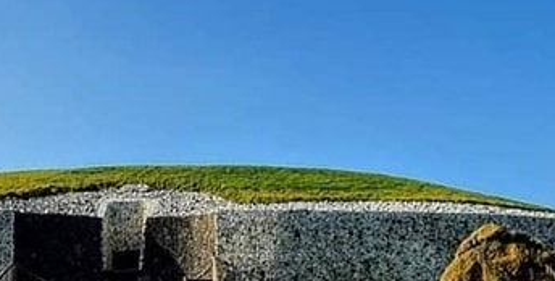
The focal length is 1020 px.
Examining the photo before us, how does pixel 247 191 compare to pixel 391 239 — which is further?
pixel 247 191

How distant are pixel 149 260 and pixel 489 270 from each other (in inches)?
858

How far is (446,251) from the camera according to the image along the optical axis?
34420 millimetres

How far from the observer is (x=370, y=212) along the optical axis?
3442cm

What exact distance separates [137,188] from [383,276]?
14548 mm

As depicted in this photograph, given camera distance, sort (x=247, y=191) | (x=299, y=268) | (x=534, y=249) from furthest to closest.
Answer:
1. (x=247, y=191)
2. (x=299, y=268)
3. (x=534, y=249)

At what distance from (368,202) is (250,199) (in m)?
4.74

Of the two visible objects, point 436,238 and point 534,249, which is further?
point 436,238

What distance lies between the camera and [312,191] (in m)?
44.7

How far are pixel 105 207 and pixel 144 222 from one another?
2.82 metres

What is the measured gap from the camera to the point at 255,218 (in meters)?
33.9

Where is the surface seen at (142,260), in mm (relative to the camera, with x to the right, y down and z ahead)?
(-4767, 4256, 35792)

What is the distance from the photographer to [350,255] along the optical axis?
3377 cm

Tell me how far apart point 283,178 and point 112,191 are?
9.04 m

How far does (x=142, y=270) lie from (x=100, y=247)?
5.74ft

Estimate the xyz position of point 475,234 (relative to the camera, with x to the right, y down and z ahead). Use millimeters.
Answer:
(3043, 1464, 16119)

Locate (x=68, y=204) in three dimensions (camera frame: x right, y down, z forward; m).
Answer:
(-8.52, 2.61, 41.05)

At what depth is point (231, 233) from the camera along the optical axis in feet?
111

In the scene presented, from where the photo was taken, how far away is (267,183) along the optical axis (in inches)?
1858

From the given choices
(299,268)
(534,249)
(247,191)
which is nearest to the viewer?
(534,249)

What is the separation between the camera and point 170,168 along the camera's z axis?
49267 millimetres

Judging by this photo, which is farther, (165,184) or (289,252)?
(165,184)

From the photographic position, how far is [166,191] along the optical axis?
4403 centimetres
